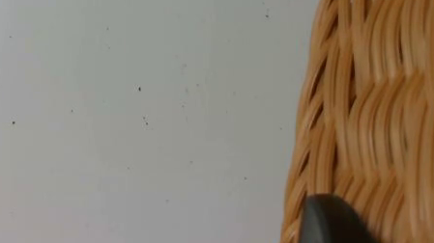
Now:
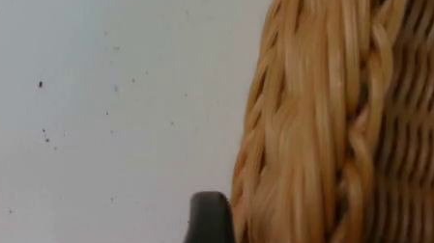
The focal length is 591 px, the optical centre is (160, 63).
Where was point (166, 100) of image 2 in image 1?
[213, 96]
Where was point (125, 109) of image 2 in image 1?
[185, 103]
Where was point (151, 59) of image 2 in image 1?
[199, 69]
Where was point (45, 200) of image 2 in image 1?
[139, 162]
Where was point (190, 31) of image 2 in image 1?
[224, 50]
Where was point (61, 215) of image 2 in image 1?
[150, 172]
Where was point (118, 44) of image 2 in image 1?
[177, 61]
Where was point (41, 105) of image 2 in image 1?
[131, 102]
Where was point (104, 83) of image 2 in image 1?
[170, 86]
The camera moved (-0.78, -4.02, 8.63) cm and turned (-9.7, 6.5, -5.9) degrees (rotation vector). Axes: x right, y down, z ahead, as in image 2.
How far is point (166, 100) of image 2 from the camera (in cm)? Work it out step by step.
In image 1: (213, 96)
Lens distortion: small
Without the rotation = (213, 96) rotated by (9.7, -6.5, 5.9) degrees = (147, -2)
Disparity in y = -2 - 100 = -102 px
Pixels from centre = -2 - 63 = -65 px
Depth = (focal length * move down - pixels from centre * move ahead) / disparity = (591 * (-4.02) - (-65) * 8.63) / (-102) = (-2375.82 - (-560.95)) / (-102) = -1814.87 / (-102) = 17.8 cm
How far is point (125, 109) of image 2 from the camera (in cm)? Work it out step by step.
In image 1: (185, 103)
Lens distortion: small
Without the rotation = (185, 103) rotated by (9.7, -6.5, 5.9) degrees = (119, 2)
Disparity in y = 2 - 109 = -107 px
Pixels from centre = 2 - 63 = -61 px
Depth = (focal length * move down - pixels from centre * move ahead) / disparity = (591 * (-4.02) - (-61) * 8.63) / (-107) = (-2375.82 - (-526.43)) / (-107) = -1849.39 / (-107) = 17.3 cm
